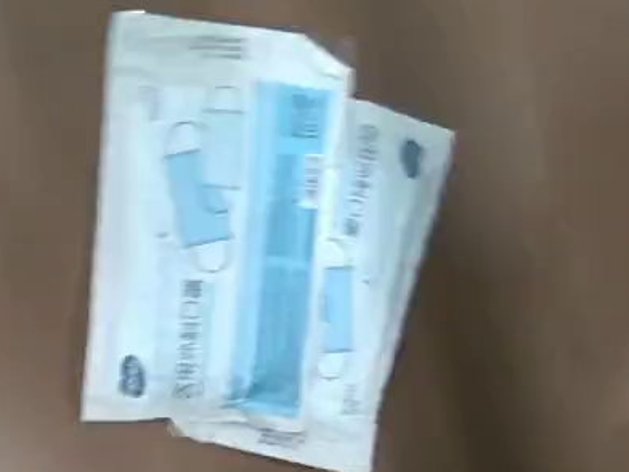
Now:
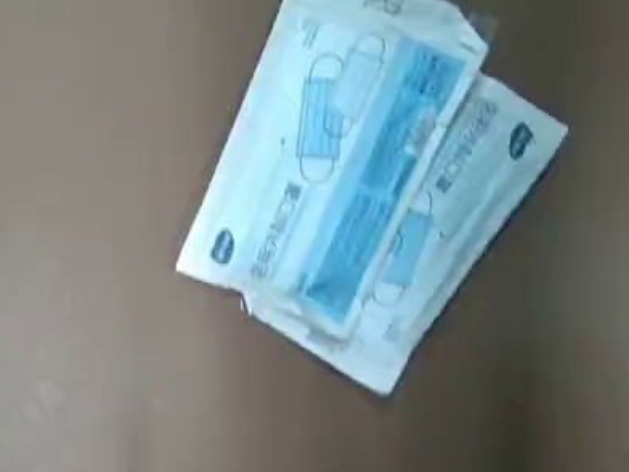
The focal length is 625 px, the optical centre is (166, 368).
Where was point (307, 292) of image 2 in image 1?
[246, 396]
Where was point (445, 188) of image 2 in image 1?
[355, 232]
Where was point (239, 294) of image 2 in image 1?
[166, 420]
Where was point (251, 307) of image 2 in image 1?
[185, 431]
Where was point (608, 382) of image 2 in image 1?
[574, 374]
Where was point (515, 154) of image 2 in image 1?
[412, 174]
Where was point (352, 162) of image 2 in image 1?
[248, 236]
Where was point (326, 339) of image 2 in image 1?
[281, 437]
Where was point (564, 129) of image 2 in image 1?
[450, 134]
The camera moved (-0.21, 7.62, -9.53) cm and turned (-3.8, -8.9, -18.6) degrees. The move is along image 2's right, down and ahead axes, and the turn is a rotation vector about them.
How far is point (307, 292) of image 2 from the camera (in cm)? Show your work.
Match in image 1: (246, 396)
Lens distortion: small
Corrected for the turn = (246, 396) rotated by (3.8, 8.9, 18.6) degrees = (339, 396)
Parallax in y = 396 - 292 = 104 px
Pixels from centre = 396 - 368 = 28 px
Depth = (focal length * move down - pixels from centre * move ahead) / parallax = (625 * 7.62 - 28 * (-9.53)) / 104 = (4762.5 - (-266.84)) / 104 = 5029.34 / 104 = 48.4 cm
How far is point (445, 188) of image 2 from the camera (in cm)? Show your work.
Match in image 1: (355, 232)
Lens distortion: small
Corrected for the turn = (355, 232) rotated by (3.8, 8.9, 18.6) degrees = (513, 268)
Parallax in y = 268 - 188 = 80 px
Pixels from centre = 268 - 368 = -100 px
Depth = (focal length * move down - pixels from centre * move ahead) / parallax = (625 * 7.62 - (-100) * (-9.53)) / 80 = (4762.5 - 953) / 80 = 3809.5 / 80 = 47.6 cm
